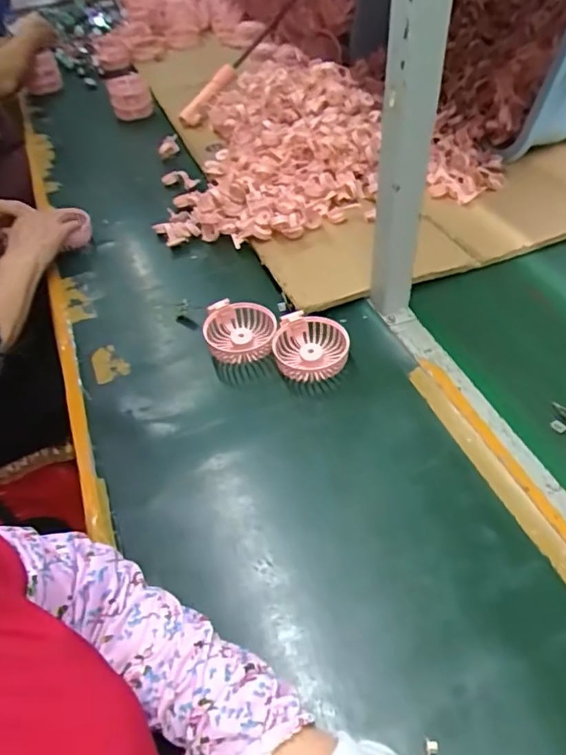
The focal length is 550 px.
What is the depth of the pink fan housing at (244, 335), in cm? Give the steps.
Opposite edges: (202, 330), (277, 330)
Physical span ≈ 9.6 cm
Span in the image = 277 - 202 = 75 px
Depth = focal length × physical span / span in the image = 550 × 9.6 / 75 = 70.4 cm
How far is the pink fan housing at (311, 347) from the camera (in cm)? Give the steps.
Opposite edges: (271, 346), (350, 346)
Physical span ≈ 9.6 cm
Span in the image = 350 - 271 = 79 px
Depth = focal length × physical span / span in the image = 550 × 9.6 / 79 = 66.8 cm
